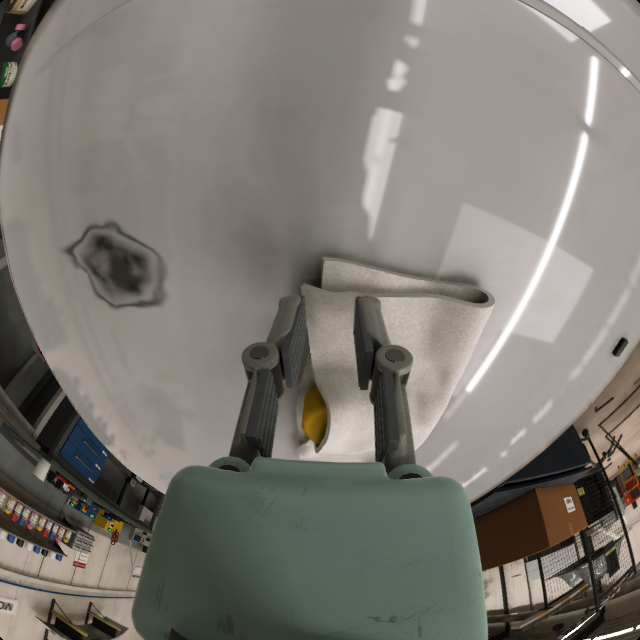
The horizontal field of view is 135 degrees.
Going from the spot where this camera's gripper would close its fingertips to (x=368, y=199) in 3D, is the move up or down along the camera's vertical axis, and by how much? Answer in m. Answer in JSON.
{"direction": "up", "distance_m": 0.070}

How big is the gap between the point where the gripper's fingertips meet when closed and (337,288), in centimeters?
3.5

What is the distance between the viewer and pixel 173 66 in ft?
0.290

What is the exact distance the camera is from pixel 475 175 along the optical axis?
0.118m

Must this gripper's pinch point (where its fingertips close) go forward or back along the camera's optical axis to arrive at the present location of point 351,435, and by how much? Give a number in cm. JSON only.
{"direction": "forward", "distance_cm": 4.6}

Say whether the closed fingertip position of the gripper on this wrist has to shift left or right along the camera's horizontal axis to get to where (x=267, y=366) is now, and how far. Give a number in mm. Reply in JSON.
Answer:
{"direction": "left", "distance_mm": 24}

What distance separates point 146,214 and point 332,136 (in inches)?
4.89

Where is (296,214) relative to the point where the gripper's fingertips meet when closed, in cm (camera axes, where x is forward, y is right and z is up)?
(0.5, -1.8, 6.4)

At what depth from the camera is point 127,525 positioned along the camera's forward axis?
2.438 metres

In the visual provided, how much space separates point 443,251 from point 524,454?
0.378 metres

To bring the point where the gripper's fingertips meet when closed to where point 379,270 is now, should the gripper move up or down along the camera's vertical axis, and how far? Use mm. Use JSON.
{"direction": "up", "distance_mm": 34}

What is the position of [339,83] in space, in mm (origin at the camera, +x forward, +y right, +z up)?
(99, 10, 118)

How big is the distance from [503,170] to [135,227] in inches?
9.18

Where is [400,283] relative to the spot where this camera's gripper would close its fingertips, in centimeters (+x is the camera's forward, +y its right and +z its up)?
(1.8, 4.3, 2.7)

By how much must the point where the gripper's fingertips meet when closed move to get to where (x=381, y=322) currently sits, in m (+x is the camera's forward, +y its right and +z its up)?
(-0.015, 0.023, 0.004)

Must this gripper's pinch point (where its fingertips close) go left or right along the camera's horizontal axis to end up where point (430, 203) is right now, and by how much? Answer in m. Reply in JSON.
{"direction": "right", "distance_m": 0.056}

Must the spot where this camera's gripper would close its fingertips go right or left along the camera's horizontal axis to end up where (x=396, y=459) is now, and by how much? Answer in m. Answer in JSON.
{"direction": "right", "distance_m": 0.019}

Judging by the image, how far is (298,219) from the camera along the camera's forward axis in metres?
0.143

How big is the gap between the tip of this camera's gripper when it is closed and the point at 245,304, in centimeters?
7.0

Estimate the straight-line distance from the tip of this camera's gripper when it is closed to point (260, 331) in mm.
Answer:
71
